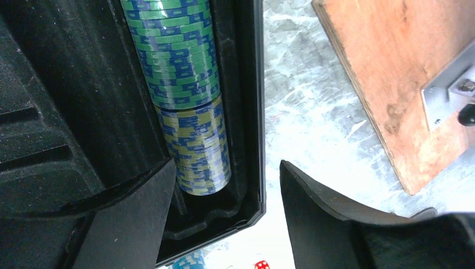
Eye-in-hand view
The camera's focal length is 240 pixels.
- am i left of the metal bracket
- yes
- How far must the end effector move forward until its tips are level with the metal bracket?
- around 141 mm
